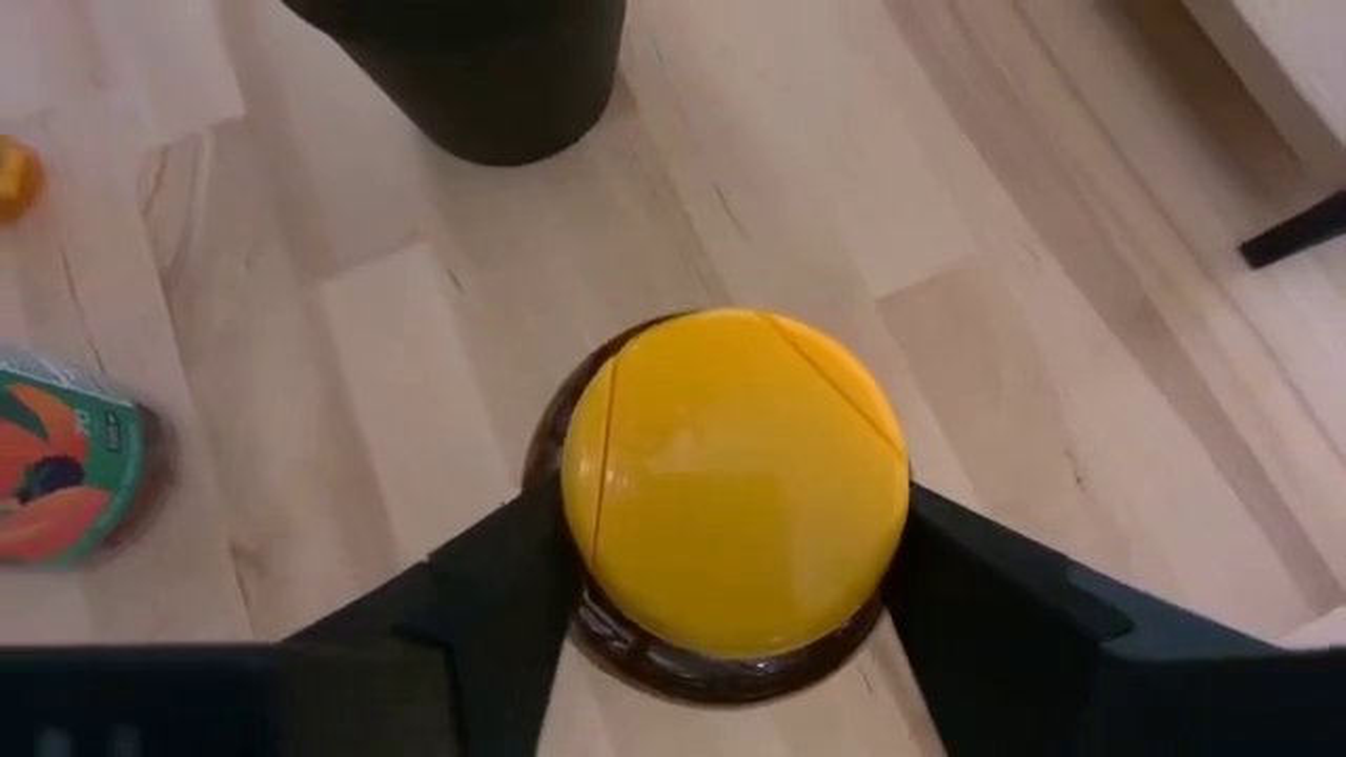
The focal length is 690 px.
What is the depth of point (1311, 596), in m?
0.219
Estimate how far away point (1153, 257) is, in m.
0.249
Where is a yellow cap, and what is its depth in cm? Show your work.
Location: (730, 501)
Opposite edges: (736, 310), (736, 659)
Size in the image = 659 - 310 = 349 px
True size ~ 4.7 cm
Distance from the camera = focal length * true size / size in the image = 690 * 4.7 / 349 = 9.3 cm
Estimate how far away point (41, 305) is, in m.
0.242
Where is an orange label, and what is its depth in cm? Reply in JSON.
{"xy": [53, 463], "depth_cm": 18.1}
